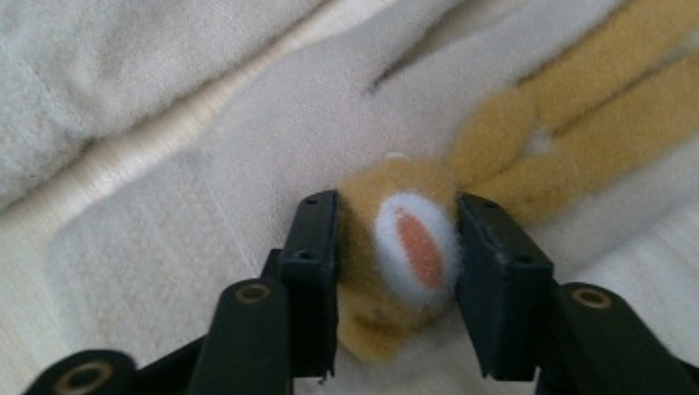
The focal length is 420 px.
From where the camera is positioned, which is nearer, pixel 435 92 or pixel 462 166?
pixel 462 166

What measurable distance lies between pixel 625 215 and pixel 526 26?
61mm

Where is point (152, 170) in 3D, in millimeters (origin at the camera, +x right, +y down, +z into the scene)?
(-61, -9, 133)

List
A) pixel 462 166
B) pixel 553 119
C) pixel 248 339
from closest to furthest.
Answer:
pixel 248 339
pixel 462 166
pixel 553 119

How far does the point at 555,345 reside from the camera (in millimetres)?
63

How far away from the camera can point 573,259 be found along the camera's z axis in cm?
11.6

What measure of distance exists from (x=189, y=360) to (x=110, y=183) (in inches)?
3.53

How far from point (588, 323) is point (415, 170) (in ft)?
0.150

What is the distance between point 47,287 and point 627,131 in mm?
175

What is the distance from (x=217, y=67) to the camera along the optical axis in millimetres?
136

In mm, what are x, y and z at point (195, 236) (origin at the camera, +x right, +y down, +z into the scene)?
(-46, 12, 128)

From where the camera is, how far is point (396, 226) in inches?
3.44

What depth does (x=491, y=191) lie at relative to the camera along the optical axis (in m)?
0.096

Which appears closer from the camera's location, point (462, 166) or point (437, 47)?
point (462, 166)

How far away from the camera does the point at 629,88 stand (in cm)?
11.8

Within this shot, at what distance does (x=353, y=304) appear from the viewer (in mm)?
89

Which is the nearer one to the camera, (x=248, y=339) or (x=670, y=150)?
(x=248, y=339)

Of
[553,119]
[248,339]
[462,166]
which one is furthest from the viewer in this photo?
[553,119]

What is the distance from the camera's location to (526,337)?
72 millimetres

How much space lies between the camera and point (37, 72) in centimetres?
13.0

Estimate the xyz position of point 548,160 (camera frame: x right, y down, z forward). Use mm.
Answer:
(48, -9, 101)

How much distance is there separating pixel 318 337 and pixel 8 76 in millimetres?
129

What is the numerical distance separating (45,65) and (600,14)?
0.167m
